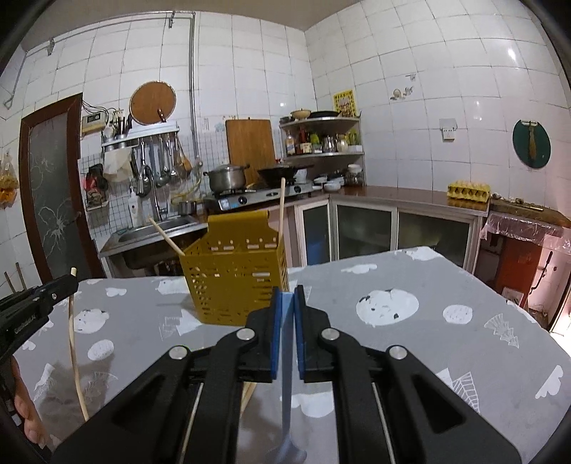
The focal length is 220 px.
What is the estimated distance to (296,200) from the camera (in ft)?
4.753

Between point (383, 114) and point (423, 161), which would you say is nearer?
point (423, 161)

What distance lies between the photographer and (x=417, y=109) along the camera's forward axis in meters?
1.296

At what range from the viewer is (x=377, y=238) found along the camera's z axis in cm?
138.5

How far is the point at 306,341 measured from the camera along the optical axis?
0.259 feet

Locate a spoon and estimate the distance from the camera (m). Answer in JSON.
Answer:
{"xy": [285, 386], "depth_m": 0.104}

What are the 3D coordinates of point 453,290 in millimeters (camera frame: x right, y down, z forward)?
(318, 106, 320)

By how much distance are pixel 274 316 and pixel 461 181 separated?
166.5cm

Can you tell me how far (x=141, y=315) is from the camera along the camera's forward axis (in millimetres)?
348

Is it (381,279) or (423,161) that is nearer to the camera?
(381,279)

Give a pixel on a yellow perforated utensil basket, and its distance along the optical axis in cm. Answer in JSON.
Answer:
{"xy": [232, 286], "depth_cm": 30.6}

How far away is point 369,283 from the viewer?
399mm

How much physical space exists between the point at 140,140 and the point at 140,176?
1.179ft

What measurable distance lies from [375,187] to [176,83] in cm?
188.1

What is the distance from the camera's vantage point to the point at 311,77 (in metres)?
2.006

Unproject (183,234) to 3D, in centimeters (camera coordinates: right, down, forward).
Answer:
(-56.7, 0.1, 112.9)

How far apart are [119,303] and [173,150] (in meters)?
1.321

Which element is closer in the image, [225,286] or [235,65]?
[225,286]

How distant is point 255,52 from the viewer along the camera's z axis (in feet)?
5.155
